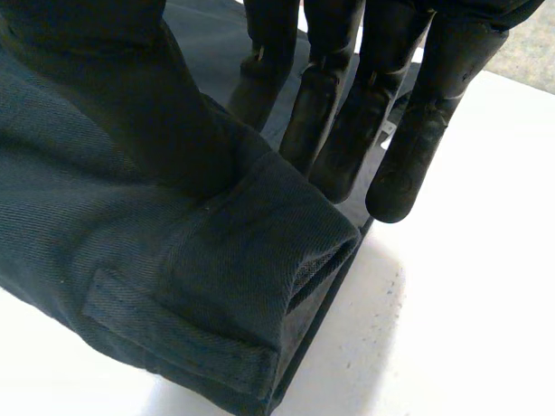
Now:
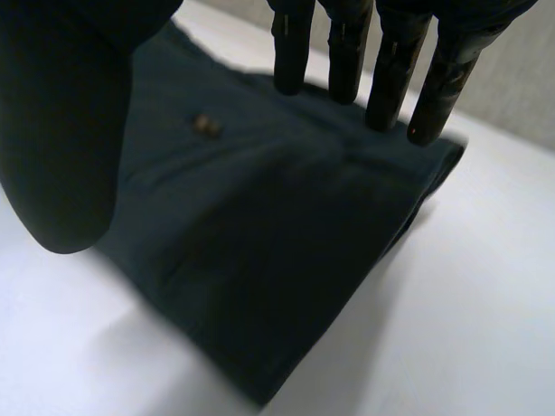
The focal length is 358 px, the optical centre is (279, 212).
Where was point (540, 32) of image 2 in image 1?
out of view
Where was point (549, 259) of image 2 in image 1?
out of view
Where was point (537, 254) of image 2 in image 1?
out of view
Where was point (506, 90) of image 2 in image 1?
[549, 46]
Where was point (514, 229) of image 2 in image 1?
out of view
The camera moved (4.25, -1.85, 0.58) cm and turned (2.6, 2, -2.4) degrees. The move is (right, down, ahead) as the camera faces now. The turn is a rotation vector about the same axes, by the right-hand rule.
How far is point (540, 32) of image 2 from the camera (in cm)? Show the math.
In image 1: out of view, so can't triangulate
Estimated depth ≈ 49.0 cm
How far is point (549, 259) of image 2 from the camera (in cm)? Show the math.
In image 1: out of view, so can't triangulate
Estimated depth ≈ 29.2 cm
